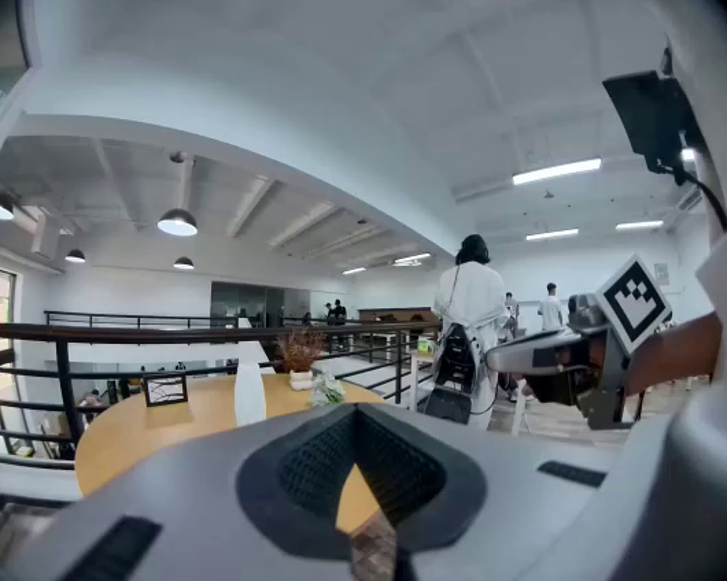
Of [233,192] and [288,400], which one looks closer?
[288,400]

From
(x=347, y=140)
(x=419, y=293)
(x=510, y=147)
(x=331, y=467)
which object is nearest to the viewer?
(x=331, y=467)

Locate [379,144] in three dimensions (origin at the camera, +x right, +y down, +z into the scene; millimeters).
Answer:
(191, -1632, 2061)

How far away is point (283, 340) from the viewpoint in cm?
79.6

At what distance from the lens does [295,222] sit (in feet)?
15.901

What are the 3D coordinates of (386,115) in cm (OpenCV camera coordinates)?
(29.5, -210.9, 209.2)

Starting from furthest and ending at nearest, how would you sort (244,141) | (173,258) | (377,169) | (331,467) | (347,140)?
(173,258), (377,169), (347,140), (244,141), (331,467)

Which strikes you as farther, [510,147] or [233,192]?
[233,192]

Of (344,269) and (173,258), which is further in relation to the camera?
(344,269)

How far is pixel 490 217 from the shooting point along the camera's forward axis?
4.202m

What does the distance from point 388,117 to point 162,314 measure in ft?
20.061

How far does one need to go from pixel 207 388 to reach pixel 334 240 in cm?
529.9

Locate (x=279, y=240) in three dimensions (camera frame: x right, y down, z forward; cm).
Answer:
(-233.4, -142.1, 543.0)

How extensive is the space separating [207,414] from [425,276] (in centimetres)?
627.2

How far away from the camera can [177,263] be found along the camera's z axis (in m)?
3.636

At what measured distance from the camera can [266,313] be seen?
19.304 ft

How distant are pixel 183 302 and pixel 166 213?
12.052ft

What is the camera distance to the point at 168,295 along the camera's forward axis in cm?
391.8

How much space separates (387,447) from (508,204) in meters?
5.028

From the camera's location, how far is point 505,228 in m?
4.615

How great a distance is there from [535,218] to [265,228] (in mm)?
6657

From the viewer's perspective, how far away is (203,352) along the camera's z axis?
416.7 cm

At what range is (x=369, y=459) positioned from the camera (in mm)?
86
